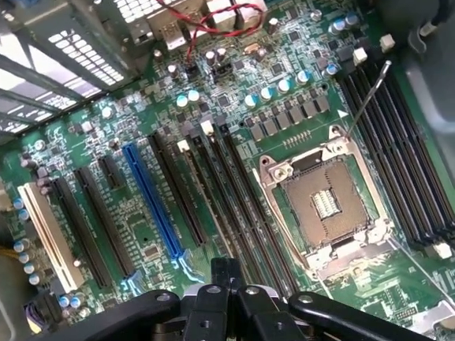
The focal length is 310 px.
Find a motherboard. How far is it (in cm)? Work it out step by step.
Location: (224, 155)
Endpoints: (53, 292), (429, 137)
Size in pixels = √((429 − 53)² + (292 − 137)²) = 407 px
Real size ≈ 30.5 cm
Depth = focal length × real size ÷ size in pixels = 310 × 30.5 ÷ 407 = 23.2 cm
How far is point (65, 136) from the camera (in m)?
0.237
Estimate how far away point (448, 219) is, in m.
0.223
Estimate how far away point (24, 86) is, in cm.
17.4
